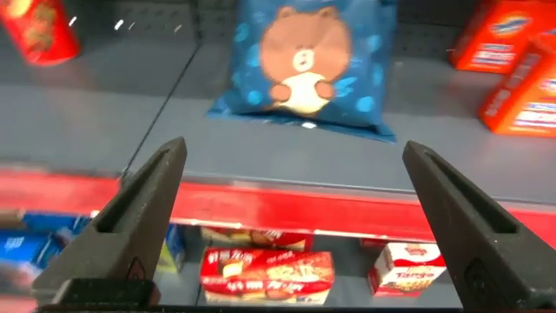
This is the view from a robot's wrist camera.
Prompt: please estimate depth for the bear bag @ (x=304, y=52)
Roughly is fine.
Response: 27 centimeters

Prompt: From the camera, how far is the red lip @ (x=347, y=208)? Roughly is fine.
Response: 26 centimeters

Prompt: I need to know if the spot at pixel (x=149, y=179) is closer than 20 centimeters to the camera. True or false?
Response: True

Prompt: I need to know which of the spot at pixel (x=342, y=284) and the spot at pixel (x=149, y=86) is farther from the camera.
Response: The spot at pixel (x=342, y=284)

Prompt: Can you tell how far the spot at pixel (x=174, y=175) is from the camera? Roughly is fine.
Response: 11 centimeters

